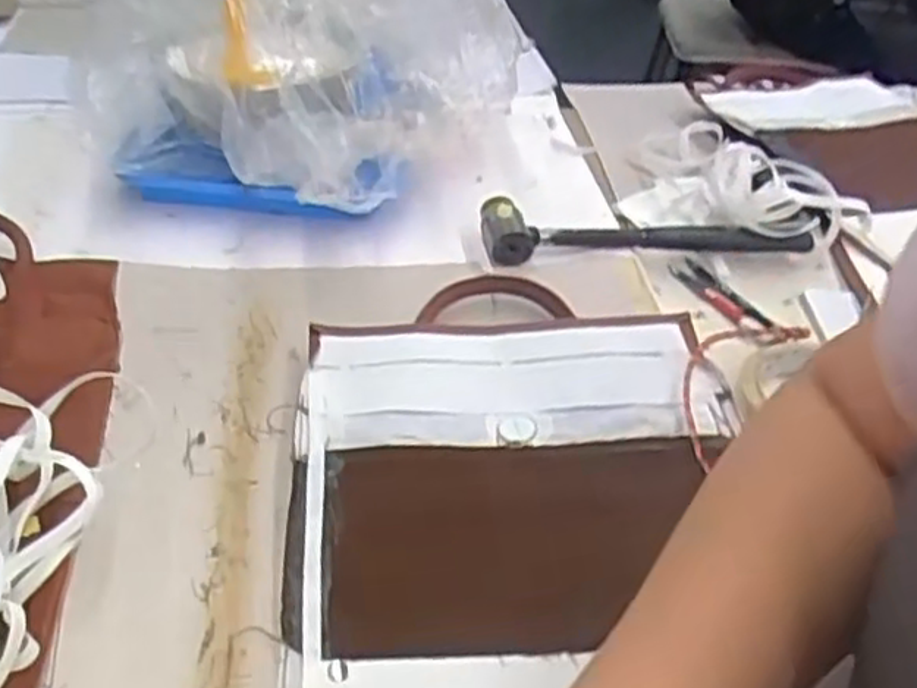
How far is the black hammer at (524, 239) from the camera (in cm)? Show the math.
Opposite edges: (479, 230), (812, 232)
Actual span parallel to the image plane ≈ 23.7 cm
Span in pixels = √((812 − 479)² + (232 − 230)²) = 333 px
Focal length ≈ 920 px
Distance from the camera = focal length × actual span ÷ span in pixels = 920 × 23.7 ÷ 333 = 65.5 cm
